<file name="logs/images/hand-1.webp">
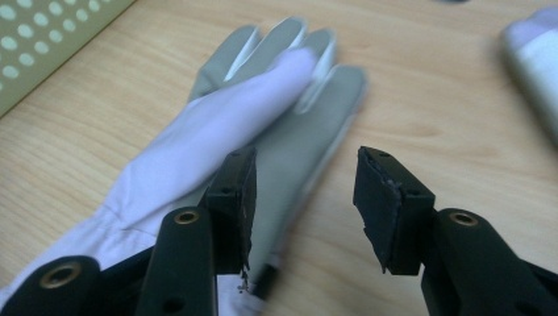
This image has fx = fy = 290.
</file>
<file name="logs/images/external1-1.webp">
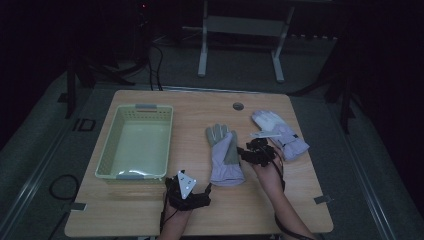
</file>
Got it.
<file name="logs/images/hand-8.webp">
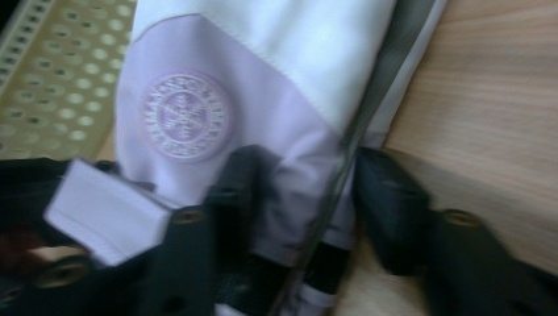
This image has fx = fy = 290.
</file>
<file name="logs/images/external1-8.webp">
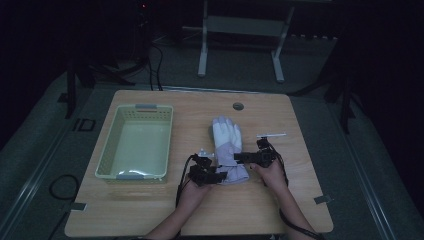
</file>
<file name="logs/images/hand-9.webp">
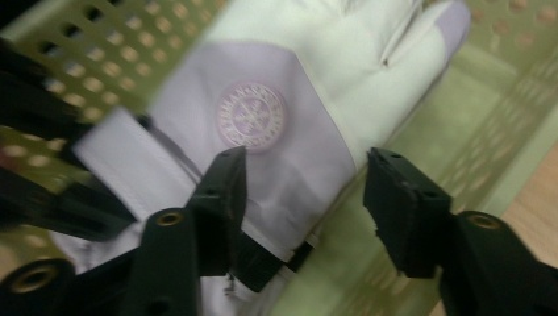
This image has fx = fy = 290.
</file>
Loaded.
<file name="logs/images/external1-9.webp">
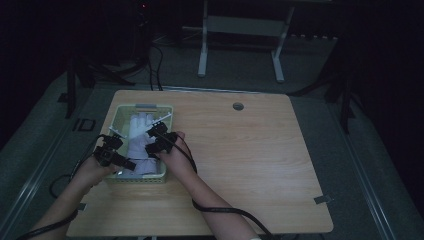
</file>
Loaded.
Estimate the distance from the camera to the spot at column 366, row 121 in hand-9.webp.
4.1 in
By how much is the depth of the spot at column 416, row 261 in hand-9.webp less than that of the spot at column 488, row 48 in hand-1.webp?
5.9 in
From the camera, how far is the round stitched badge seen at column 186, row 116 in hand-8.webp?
4.0 in
